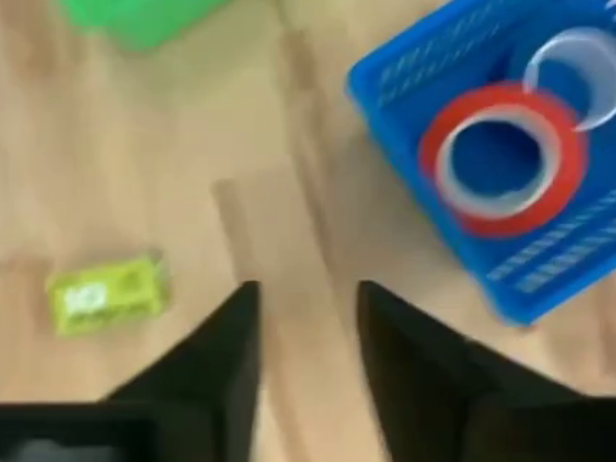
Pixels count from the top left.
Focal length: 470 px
From this vantage point, how far off is the point at (529,261)? Answer in inches. Digits only.
8.1
At which pixel can you see a red tape roll, and how far away, in inches? Not visible? Then just say "absent".
(503,154), 8.9 inches
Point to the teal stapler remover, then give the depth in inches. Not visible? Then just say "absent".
absent
